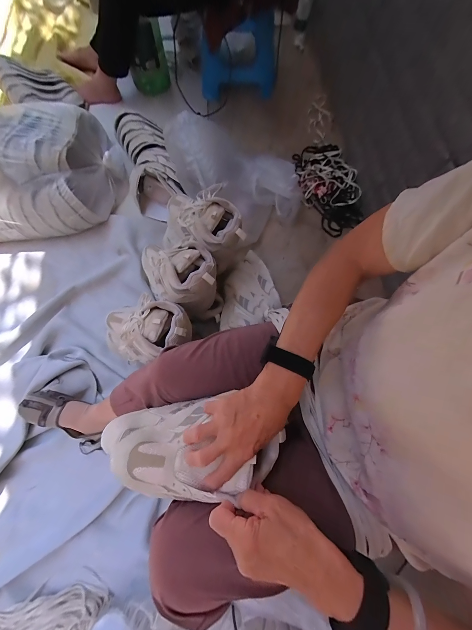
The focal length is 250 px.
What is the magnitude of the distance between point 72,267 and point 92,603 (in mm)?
912

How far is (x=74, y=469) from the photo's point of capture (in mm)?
670

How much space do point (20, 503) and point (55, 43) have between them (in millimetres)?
1851

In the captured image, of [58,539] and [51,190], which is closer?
[58,539]

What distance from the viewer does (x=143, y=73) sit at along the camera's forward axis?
3.463ft

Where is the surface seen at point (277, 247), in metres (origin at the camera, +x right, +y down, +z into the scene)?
(0.149, -0.245, 0.898)

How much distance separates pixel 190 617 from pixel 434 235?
487 millimetres

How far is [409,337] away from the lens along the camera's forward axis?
23.5 cm

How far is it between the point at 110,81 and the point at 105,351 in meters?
1.15

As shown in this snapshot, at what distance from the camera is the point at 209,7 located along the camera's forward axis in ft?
2.96

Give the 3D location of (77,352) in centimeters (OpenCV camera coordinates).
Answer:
(-46.8, 11.0, 73.2)

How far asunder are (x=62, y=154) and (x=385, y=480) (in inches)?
42.37

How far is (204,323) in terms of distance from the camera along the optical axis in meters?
0.76

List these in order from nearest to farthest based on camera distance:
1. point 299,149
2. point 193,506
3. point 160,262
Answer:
point 193,506 < point 160,262 < point 299,149

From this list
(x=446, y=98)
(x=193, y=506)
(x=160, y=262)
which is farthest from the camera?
(x=446, y=98)

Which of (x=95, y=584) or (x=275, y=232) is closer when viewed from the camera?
(x=95, y=584)

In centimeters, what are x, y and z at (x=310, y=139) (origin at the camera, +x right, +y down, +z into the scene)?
(32.2, -75.1, 106.3)

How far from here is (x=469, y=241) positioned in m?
0.21

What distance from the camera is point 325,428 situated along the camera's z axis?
1.158ft

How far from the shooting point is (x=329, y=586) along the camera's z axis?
21.7cm

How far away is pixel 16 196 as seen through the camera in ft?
2.49

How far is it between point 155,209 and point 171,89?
0.70 meters

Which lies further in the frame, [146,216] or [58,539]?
[146,216]
